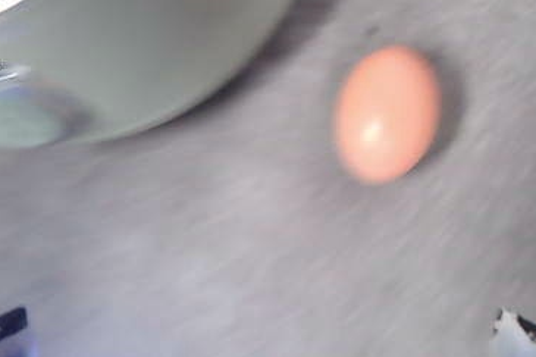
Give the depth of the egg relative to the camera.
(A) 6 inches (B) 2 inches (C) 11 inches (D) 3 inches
(C) 11 inches
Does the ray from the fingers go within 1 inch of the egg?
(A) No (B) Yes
(A) No
